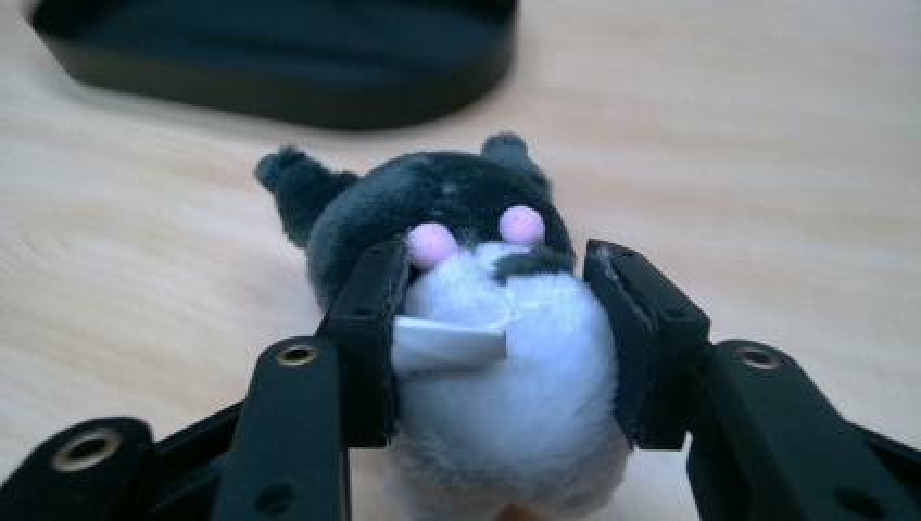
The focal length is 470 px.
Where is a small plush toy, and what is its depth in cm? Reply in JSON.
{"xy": [509, 439], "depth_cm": 7.8}
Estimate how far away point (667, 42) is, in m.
0.27
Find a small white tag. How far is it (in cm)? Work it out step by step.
Location: (435, 346)
Endpoints: (392, 346), (505, 346)
Apparent span = 505 − 392 = 113 px
Actual span ≈ 1.8 cm
Depth = focal length × actual span / apparent span = 470 × 1.8 / 113 = 7.5 cm
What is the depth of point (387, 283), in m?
0.08
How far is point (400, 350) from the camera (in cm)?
7.8
